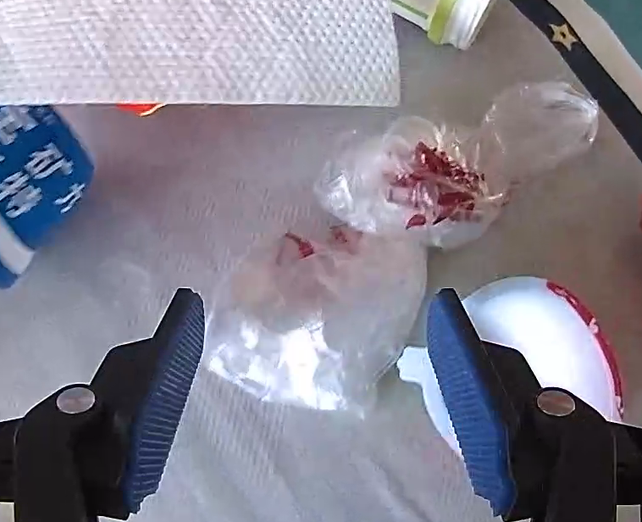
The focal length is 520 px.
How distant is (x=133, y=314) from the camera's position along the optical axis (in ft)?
0.49

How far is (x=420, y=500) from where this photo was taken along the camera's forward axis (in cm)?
14.7

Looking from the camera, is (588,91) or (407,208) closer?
(407,208)

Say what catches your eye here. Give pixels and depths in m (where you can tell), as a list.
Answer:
- crumpled clear plastic bag [317,301]
- small white bowl [539,344]: 0.133 m

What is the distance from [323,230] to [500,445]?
0.338 feet

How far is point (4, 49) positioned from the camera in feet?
0.33

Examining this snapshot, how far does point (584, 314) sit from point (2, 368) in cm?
17.3

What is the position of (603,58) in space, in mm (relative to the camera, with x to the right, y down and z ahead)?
(137, -91, 209)

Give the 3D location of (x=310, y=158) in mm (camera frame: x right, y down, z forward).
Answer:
(-4, -35, 173)

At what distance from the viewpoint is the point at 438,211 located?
0.451 feet

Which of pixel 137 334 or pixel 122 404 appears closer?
pixel 122 404

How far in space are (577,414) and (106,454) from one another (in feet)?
0.24

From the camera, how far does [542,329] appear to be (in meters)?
0.13

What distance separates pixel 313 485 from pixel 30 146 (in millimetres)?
120

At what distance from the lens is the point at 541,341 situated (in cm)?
13.3

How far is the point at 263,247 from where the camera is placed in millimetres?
163

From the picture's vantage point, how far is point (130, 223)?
0.16 meters

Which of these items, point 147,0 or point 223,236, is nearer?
point 147,0
